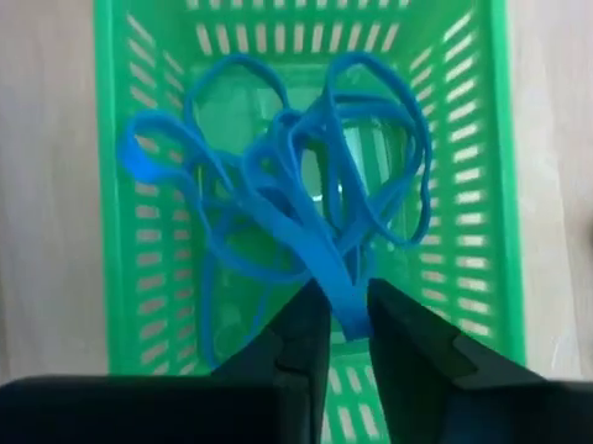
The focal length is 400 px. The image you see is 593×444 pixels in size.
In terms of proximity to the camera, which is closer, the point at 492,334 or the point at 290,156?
the point at 492,334

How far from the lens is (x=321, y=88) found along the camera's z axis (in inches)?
6.45

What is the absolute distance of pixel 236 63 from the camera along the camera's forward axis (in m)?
0.159

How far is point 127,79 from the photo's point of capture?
11.4cm

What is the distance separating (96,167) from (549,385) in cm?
16.6

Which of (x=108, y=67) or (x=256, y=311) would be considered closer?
(x=108, y=67)

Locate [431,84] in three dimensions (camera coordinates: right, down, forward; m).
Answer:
(0.050, -0.050, 0.144)

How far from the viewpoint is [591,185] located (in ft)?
0.556

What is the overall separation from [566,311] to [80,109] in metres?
0.219

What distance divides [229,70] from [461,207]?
104 millimetres

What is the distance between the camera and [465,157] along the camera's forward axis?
0.417ft

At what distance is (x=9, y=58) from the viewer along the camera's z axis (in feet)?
0.530

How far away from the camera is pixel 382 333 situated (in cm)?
8.9

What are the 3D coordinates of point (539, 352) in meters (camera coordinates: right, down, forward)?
(0.104, 0.056, 0.166)

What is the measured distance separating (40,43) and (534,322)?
233mm

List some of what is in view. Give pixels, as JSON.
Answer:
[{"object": "blue rubber band", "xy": [337, 290]}]

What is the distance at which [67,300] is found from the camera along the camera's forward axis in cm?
16.0

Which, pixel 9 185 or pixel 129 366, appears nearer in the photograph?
pixel 129 366
